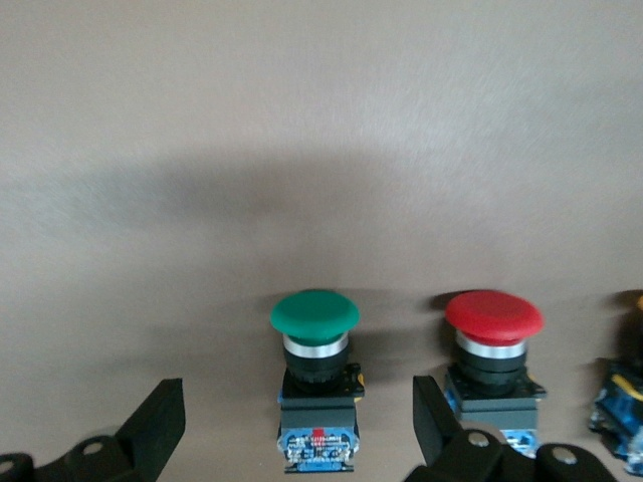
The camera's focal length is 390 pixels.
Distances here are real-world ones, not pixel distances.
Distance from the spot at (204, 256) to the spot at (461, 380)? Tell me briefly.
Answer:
It comes to 133 millimetres.
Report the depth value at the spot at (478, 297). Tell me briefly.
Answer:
Somewhere near 177 millimetres.
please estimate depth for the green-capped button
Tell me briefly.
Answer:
The green-capped button sits about 169 millimetres away.
